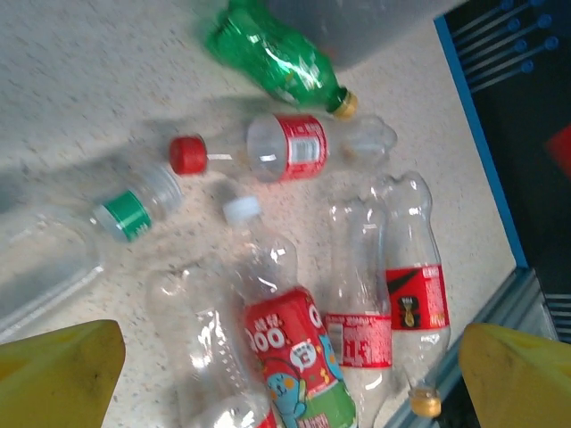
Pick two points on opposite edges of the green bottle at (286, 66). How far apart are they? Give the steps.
Real size ≈ 16.1 cm
Edges: (218, 16), (351, 114)
Size in pixels = √((351 − 218)² + (114 − 16)²) = 165 px
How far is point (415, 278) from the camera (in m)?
0.353
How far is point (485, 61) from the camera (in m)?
0.626
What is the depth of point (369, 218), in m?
0.338
